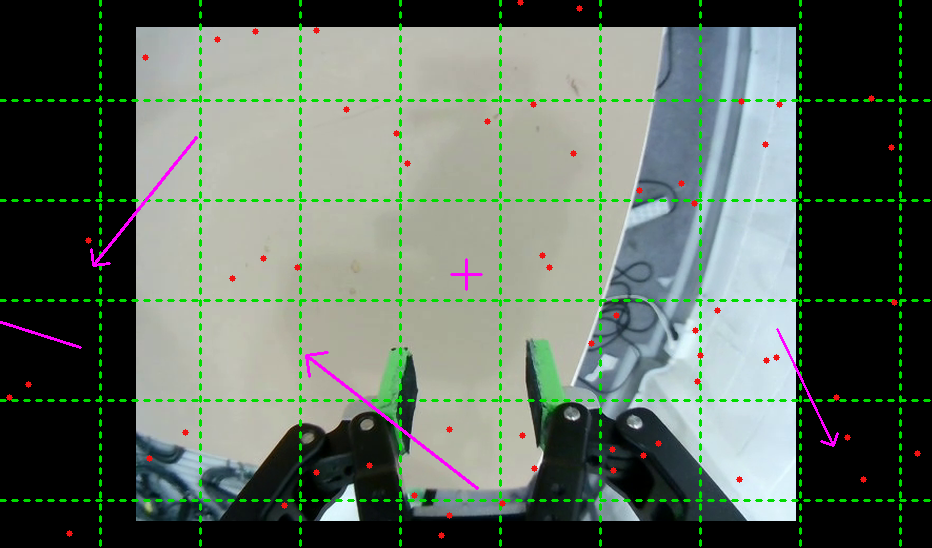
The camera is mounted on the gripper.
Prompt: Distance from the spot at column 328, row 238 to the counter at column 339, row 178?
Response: 2.0 inches

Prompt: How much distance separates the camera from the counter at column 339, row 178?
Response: 10.8 inches

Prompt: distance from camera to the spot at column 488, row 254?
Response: 12.4 inches

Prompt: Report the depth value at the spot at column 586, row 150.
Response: 11.4 inches

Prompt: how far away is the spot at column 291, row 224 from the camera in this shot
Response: 11.1 inches

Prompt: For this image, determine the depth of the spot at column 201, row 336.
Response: 12.2 inches

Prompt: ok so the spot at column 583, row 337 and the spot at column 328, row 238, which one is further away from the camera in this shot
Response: The spot at column 583, row 337

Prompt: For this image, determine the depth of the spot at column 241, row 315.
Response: 12.1 inches

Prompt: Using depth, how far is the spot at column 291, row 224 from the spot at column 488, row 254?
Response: 6.4 inches

